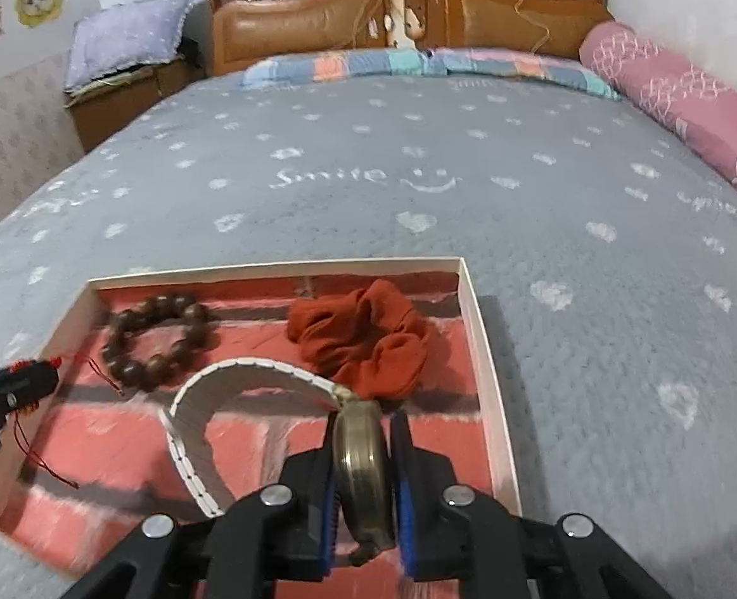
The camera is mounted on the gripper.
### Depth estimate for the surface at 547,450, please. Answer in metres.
0.197 metres

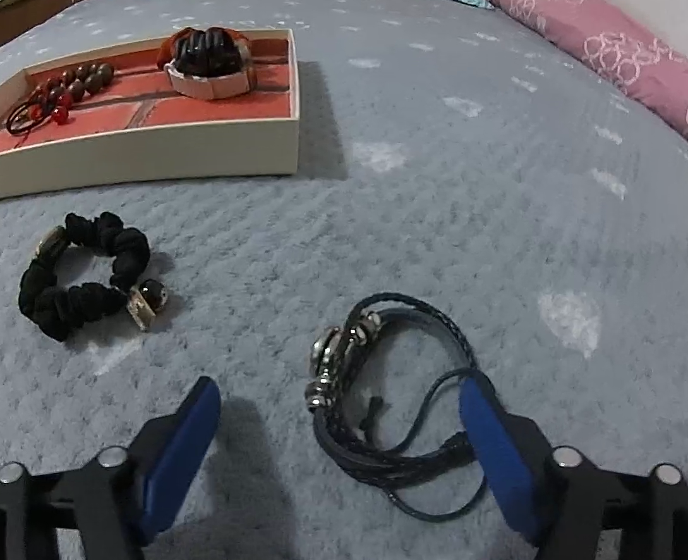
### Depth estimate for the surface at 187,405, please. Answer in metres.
0.092 metres

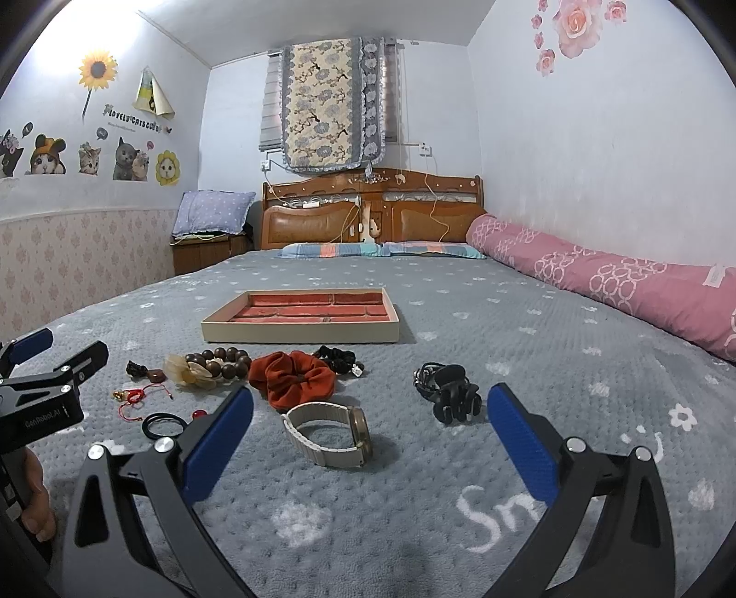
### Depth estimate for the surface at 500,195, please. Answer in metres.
1.777 metres

